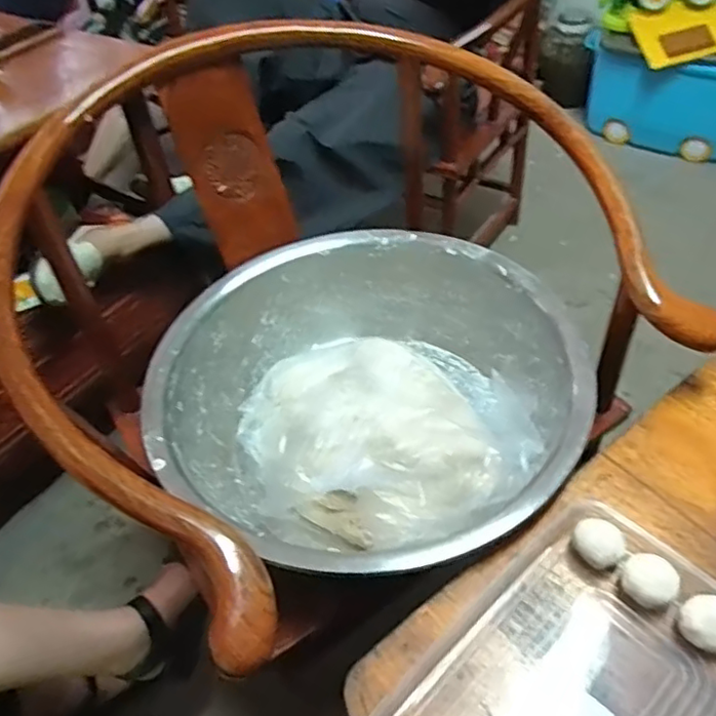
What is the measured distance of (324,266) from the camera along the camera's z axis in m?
0.89

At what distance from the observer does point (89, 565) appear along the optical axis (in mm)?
1197

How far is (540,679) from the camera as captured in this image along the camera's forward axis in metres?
0.53

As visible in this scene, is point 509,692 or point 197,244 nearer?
point 509,692

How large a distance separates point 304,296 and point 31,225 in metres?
0.36

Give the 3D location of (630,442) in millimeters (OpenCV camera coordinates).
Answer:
(286, 89, 669)

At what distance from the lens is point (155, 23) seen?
143.8cm

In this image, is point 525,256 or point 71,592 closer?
point 71,592

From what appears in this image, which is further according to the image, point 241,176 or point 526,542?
point 241,176

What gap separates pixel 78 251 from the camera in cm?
103.0

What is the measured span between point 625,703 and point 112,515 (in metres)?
1.02

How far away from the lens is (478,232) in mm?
1694

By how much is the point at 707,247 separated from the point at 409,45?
1.16m

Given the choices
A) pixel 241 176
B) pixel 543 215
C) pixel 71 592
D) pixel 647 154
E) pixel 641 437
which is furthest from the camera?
pixel 647 154

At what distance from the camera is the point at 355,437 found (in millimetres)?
703

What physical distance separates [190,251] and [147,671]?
70.9cm

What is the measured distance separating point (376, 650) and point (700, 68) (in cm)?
180.5

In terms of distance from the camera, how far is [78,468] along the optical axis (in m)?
0.54

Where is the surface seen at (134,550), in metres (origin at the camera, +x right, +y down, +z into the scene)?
(-0.415, 0.358, 1.185)

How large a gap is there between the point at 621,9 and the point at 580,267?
852 mm

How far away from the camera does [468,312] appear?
2.923ft

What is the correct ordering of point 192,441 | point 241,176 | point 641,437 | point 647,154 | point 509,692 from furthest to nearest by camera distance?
point 647,154
point 241,176
point 192,441
point 641,437
point 509,692

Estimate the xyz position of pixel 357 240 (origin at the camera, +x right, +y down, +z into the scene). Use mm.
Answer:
(-1, -163, 886)
